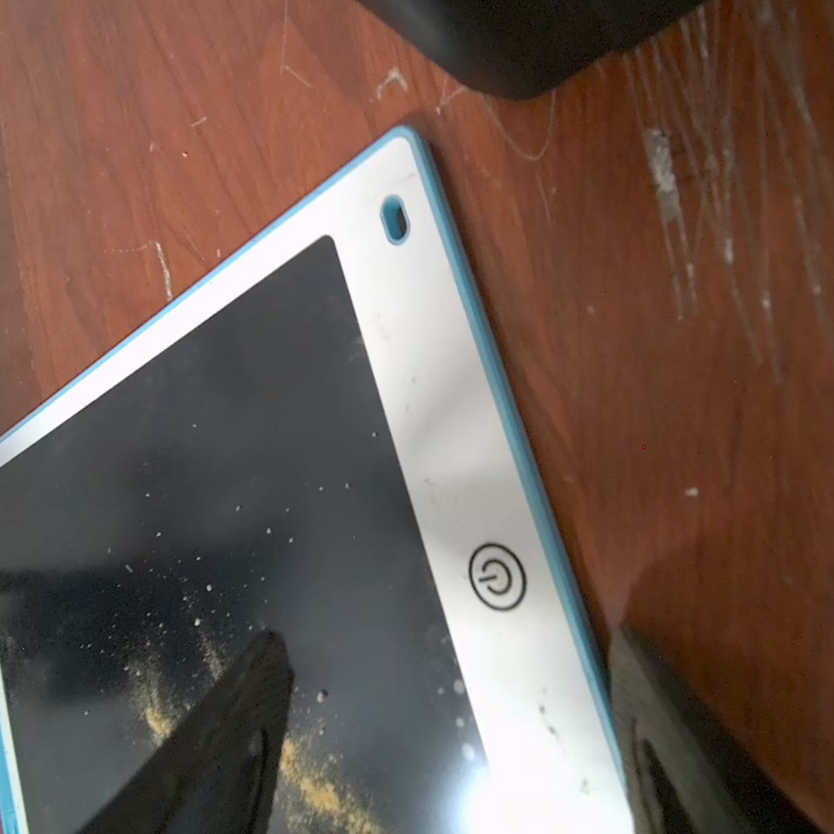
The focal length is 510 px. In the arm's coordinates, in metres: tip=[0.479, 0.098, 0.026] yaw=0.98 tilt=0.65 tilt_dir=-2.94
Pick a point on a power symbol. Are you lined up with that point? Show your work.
Power symbol: at (497, 575)
Spot straight below the gripper: (488, 630)
Offset right in the picture ≈ 0.002 m
Offset up in the picture ≈ 0.011 m
Picture right, in the arm's axes = (cos(yaw), sin(yaw)) = (cos(0.98), sin(0.98)) = (0.557, 0.830)
Picture up, in the arm's axes = (-sin(yaw), cos(yaw)) = (-0.830, 0.557)
Move = offset right × picture right + offset up × picture up = 0.002 × (0.557, 0.830) + 0.011 × (-0.830, 0.557) = (-0.008, 0.008) m
New position = tip + move = (0.479, 0.098) + (-0.008, 0.008) = (0.471, 0.106) m
Distance to move = √((-0.008)² + 0.008²) = 0.011 m
Lined up (within 0.02 m)? 0.011 < 0.02, so yes
